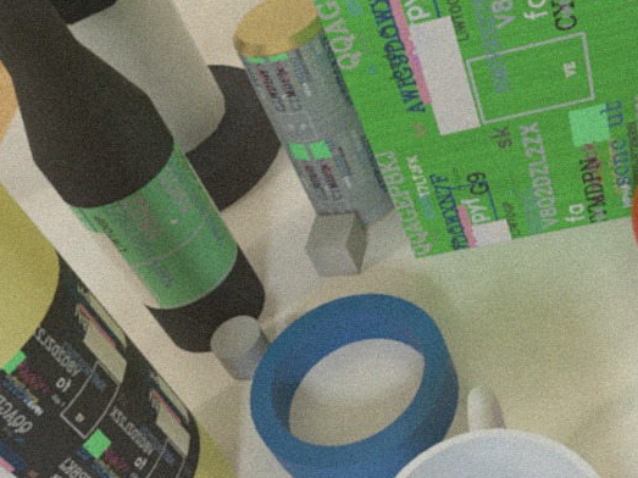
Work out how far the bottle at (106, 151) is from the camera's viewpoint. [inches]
From the look of it, the bottle at (106, 151) is 15 inches from the camera.
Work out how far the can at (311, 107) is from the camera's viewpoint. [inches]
From the look of it, the can at (311, 107) is 17 inches from the camera.
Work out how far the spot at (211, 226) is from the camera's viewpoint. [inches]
From the look of it, the spot at (211, 226) is 18 inches from the camera.
